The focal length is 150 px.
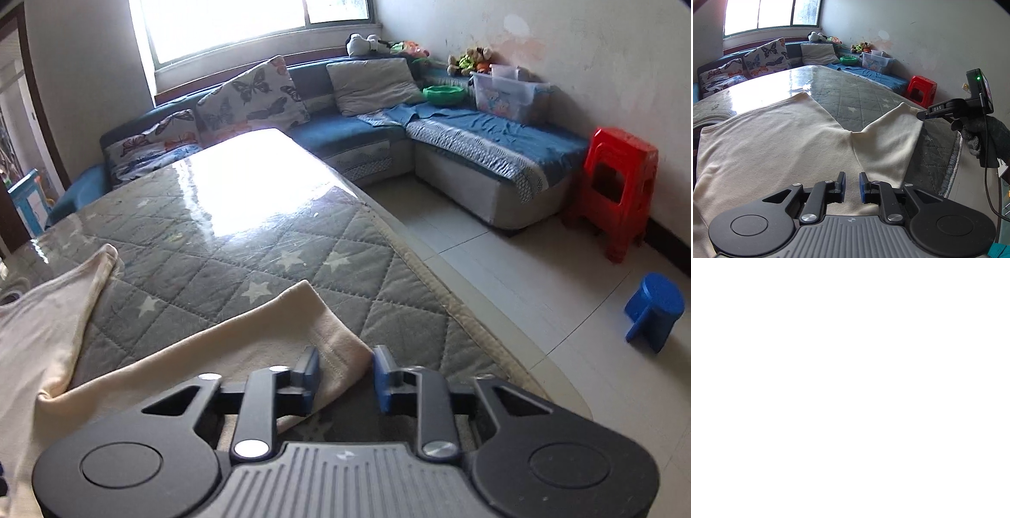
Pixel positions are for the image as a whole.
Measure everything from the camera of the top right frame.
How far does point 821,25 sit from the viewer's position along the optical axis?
245.0cm

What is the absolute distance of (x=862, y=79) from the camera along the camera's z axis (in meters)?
0.532

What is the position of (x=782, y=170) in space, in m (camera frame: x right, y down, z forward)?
(-0.093, 0.041, 0.178)

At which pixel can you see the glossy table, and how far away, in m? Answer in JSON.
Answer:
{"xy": [772, 85], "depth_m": 0.408}

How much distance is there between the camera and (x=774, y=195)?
0.245ft

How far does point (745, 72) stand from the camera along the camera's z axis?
131.9cm

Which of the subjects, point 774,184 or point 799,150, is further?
point 799,150

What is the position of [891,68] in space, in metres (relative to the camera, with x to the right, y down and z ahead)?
(0.580, -1.049, 1.933)

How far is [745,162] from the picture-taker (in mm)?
173

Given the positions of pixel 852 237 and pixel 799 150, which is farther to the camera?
pixel 799 150

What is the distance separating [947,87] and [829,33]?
2.467 m

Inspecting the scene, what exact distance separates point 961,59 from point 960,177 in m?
1.399

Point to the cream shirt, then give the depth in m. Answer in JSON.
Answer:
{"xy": [772, 142], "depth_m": 0.212}

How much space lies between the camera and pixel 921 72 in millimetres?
1699

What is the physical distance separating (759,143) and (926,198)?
0.238m

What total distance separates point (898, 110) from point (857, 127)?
0.111 m

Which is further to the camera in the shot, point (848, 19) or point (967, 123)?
point (848, 19)

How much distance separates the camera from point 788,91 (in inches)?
15.05

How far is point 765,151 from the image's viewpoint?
196 millimetres
